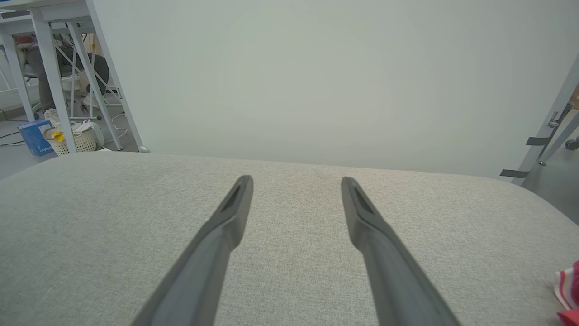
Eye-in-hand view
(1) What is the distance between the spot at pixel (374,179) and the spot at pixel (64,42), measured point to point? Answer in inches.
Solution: 97.5 inches
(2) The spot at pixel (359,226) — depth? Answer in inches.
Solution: 3.2 inches
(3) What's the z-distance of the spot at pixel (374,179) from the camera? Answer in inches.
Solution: 14.4 inches
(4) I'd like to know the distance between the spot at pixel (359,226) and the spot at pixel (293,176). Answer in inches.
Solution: 11.6 inches
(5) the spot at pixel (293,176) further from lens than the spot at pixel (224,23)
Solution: No
